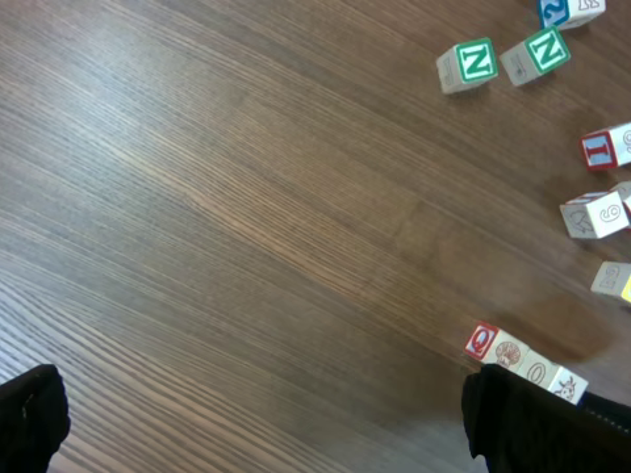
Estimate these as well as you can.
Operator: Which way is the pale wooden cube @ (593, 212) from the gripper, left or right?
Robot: Right.
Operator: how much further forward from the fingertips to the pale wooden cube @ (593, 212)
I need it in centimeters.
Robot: 23.8 centimetres.
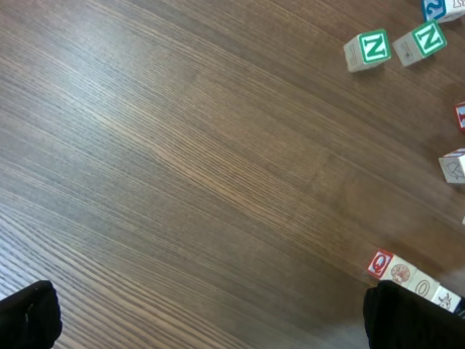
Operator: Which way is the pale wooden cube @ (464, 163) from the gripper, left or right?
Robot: Right.
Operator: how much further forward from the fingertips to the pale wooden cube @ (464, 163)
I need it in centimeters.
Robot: 23.8 centimetres.
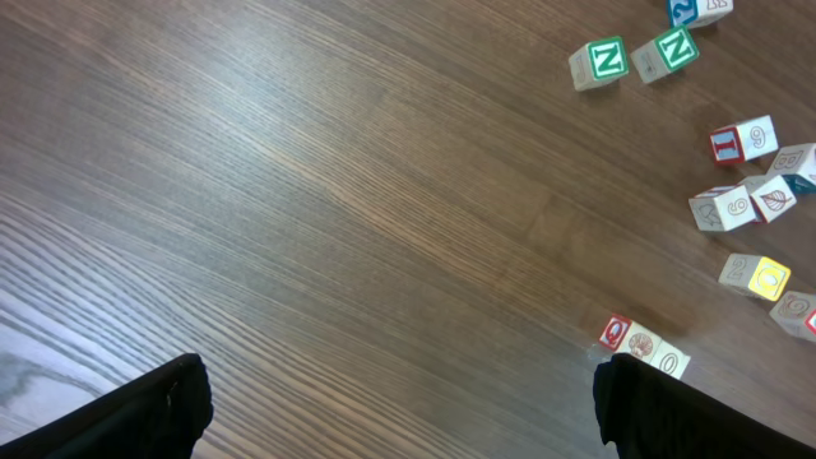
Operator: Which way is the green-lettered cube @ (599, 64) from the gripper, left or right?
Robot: Right.
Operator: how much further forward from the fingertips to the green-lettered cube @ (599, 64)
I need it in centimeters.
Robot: 27.5 centimetres.
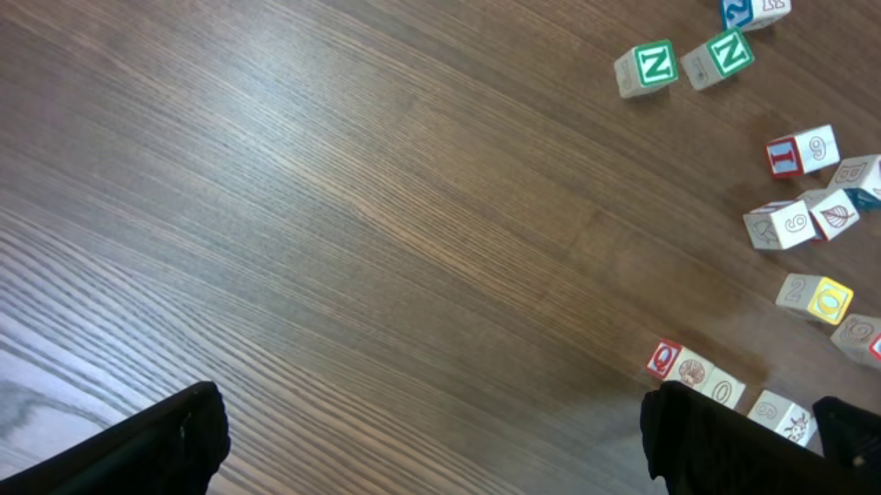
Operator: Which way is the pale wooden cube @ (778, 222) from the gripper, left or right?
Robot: Right.
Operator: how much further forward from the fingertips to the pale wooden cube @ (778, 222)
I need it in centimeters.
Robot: 23.8 centimetres.
